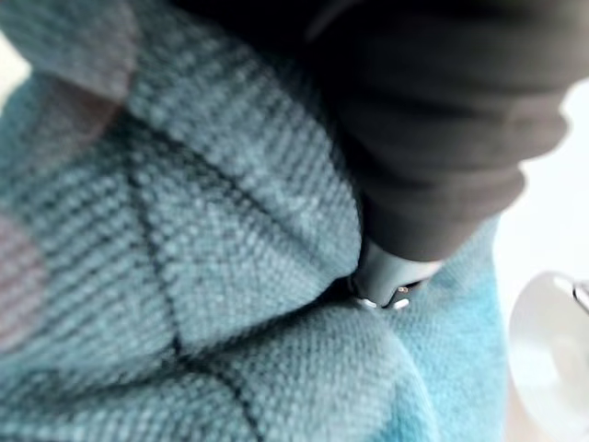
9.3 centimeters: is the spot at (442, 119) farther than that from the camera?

Nope

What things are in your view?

Teal woven fabric, a dark ribbed object with a grey end, and a rounded white object

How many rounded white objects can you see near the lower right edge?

One

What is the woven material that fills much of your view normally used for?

Fabric like this is normally used for covering furniture or making clothing and other soft items.

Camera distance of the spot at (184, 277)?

Roughly 5.7 centimeters

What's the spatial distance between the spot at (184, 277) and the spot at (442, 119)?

Roughly 6.0 centimeters

